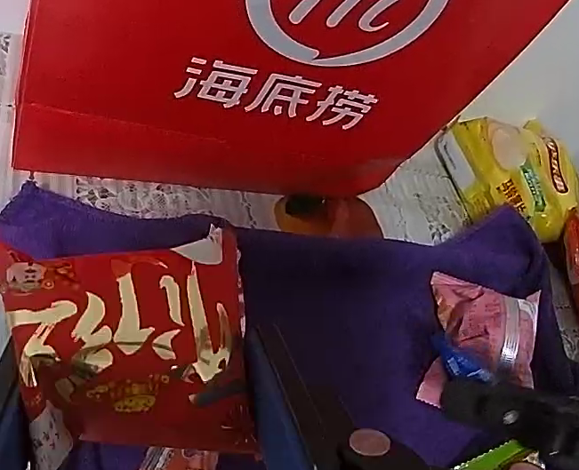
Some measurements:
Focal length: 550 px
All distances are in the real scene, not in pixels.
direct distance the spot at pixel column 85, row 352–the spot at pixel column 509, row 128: 16.0 inches
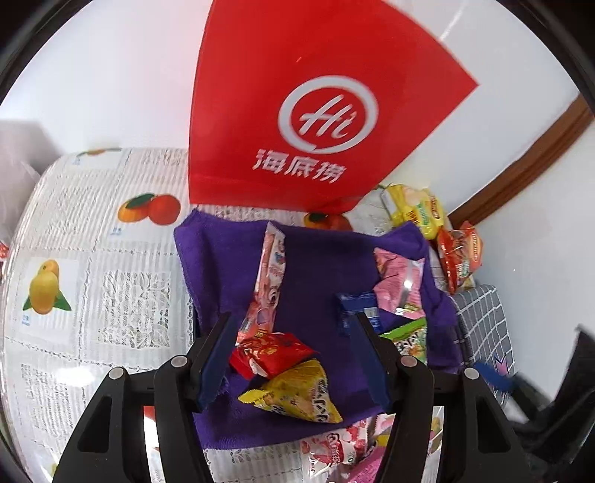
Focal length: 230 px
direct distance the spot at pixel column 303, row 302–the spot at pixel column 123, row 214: 9.3 inches
